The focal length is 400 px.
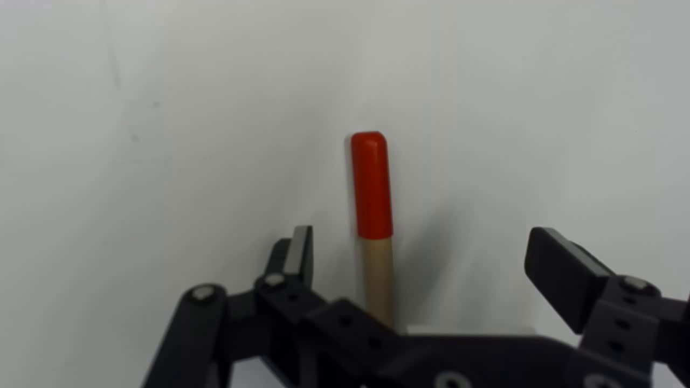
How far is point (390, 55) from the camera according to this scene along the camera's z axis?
0.600 ft

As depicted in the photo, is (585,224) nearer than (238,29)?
No

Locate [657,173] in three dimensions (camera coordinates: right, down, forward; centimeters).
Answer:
(17.9, -1.2, 22.7)

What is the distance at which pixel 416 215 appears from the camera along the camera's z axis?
0.642ft

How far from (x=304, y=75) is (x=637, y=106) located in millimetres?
184

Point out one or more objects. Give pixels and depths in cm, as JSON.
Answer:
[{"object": "tan barrel", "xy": [372, 188], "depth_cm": 17.4}]

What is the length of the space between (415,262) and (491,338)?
0.103 meters

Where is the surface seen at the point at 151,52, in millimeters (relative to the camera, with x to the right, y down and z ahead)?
(-78, -58, 160)

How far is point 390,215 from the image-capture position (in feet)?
0.587

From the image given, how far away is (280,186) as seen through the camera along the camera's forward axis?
18.0 centimetres

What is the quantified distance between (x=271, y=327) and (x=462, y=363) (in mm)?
54

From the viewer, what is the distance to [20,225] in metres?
0.158

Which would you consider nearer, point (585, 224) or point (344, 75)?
point (344, 75)

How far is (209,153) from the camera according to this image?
17.1cm

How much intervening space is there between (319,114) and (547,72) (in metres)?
0.120

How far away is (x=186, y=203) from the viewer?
17.1 cm

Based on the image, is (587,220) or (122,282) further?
(587,220)

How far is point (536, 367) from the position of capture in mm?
87
